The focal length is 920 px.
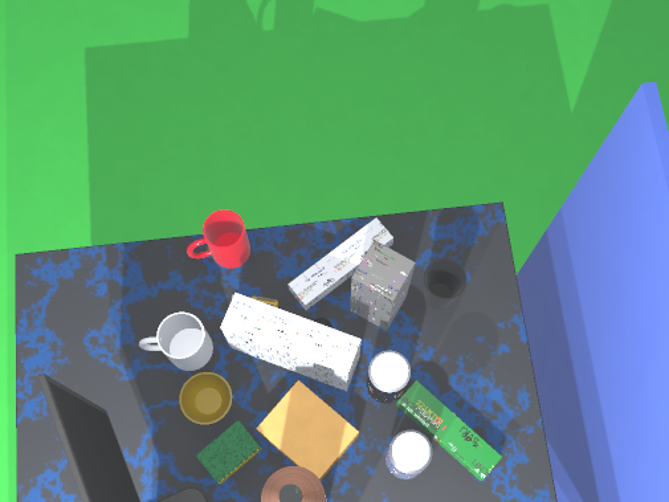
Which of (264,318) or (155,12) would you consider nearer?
(264,318)

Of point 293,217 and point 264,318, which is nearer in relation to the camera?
point 264,318

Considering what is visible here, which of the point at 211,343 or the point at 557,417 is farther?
the point at 557,417

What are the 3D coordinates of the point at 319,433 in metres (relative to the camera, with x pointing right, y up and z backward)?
(-0.023, -0.291, -1.466)

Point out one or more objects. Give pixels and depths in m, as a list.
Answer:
- mug [223, 235]: 1.623 m
- cup [443, 282]: 1.590 m
- box [290, 341]: 1.411 m

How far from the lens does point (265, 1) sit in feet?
8.204

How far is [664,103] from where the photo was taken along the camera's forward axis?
2.403 m

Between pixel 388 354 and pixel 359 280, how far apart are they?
13.6cm

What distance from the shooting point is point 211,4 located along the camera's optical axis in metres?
2.498

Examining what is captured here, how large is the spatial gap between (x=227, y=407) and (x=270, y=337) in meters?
0.178

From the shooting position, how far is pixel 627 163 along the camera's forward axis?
4.478ft

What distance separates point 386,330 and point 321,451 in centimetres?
23.9

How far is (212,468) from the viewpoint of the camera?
57.75 inches

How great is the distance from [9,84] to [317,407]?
4.686 feet

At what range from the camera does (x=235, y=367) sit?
61.21 inches

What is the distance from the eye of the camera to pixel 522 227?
2299 mm

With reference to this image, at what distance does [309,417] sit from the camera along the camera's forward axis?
4.837ft

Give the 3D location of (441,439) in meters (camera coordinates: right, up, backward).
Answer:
(0.173, -0.303, -1.480)
